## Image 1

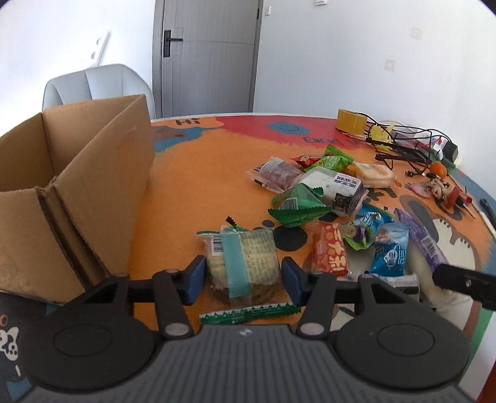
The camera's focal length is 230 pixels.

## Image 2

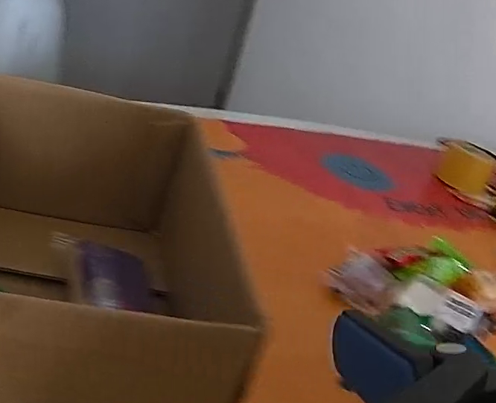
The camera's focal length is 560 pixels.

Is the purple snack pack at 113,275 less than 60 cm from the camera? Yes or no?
yes
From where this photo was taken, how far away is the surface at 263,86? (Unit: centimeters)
207.9 cm
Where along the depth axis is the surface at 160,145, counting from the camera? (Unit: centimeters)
37.2 cm
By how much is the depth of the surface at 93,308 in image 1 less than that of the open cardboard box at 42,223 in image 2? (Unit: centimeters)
30.9 cm
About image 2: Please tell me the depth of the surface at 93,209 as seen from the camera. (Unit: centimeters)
38.5 cm
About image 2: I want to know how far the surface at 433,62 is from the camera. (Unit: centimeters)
130.8 cm
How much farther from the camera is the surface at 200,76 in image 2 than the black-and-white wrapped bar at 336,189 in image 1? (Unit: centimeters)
203.7 cm
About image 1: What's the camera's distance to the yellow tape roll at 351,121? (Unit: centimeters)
50.5 cm
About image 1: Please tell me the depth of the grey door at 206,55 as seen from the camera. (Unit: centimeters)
159.7 cm
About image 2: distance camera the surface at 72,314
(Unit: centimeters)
17.8 cm
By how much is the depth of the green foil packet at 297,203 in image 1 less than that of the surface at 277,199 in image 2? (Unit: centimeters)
34.6 cm
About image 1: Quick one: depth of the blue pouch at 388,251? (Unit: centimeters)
16.2 cm
